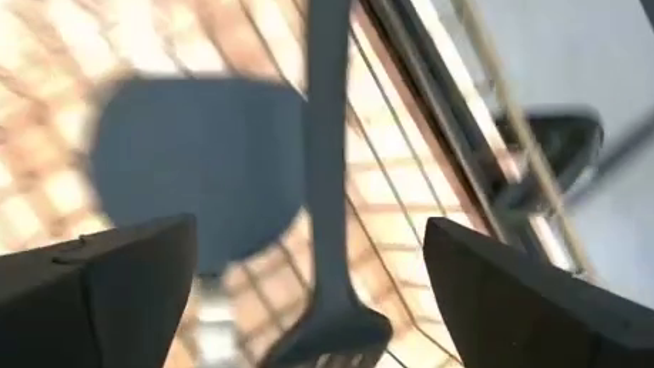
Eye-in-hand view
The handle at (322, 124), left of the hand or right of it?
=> right
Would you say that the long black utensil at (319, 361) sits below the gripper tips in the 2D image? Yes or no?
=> yes
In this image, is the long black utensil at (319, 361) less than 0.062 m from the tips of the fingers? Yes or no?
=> no
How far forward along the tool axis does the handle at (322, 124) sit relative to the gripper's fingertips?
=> about 82 mm
